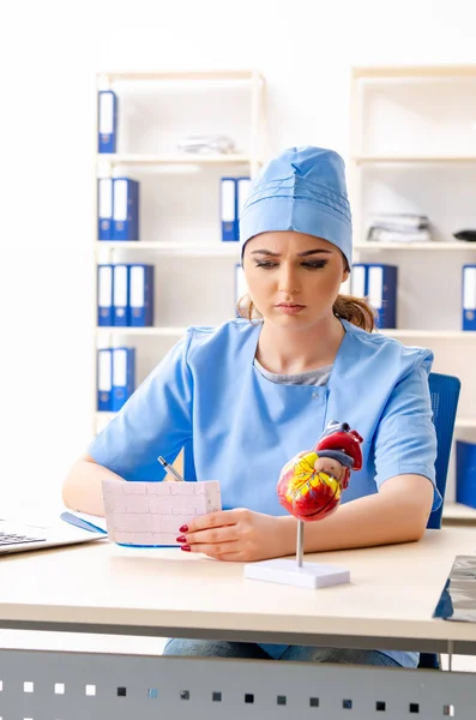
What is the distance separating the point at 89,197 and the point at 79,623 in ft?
12.6

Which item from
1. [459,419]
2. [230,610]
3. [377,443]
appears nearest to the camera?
[230,610]

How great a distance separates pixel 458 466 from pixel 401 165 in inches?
52.3

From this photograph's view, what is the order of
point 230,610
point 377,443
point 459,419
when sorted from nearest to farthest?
point 230,610, point 377,443, point 459,419

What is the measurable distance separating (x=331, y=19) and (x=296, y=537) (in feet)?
12.0

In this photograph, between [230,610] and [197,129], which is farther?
[197,129]

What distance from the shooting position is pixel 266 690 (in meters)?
1.13

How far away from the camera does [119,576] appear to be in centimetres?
126

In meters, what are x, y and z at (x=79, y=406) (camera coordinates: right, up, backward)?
(-0.73, -0.21, -4.77)

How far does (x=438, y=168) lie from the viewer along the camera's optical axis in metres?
4.54

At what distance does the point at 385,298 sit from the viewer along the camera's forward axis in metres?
4.39

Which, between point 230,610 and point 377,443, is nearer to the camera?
point 230,610

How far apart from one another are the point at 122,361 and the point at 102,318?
0.20 meters

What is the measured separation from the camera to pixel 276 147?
182 inches

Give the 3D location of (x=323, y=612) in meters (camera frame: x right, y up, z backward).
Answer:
(0.09, -0.26, -1.07)

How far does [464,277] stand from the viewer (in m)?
4.32

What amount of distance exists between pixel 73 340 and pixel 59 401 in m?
0.29

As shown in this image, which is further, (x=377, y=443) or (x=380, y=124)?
(x=380, y=124)

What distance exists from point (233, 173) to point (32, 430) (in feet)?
4.89

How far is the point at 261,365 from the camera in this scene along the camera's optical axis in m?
1.79

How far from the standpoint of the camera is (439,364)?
463 cm

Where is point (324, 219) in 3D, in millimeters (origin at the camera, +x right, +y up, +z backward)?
(138, 226, -1671)

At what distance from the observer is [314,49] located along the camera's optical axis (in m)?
4.60
